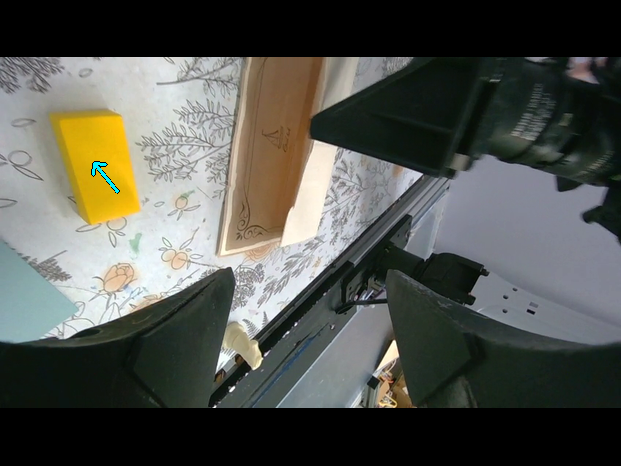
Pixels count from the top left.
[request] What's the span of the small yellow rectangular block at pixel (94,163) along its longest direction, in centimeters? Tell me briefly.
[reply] End to end, the small yellow rectangular block at pixel (94,163) spans about 5.1 cm.
